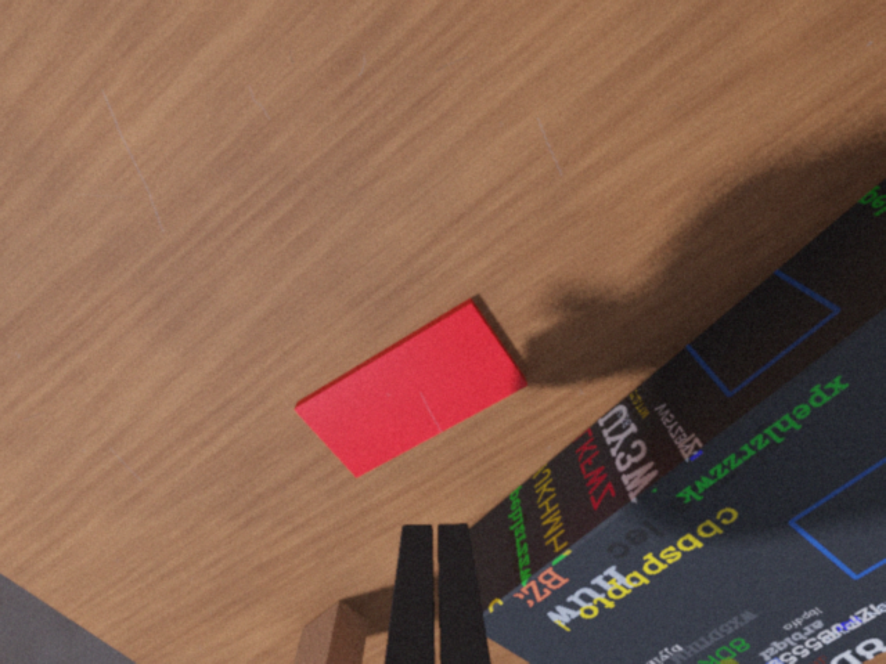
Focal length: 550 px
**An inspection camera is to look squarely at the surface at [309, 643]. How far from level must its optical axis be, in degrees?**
0

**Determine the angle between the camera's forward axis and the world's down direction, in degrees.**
25

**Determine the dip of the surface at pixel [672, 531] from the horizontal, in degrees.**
0

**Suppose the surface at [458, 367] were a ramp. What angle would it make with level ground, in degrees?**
0

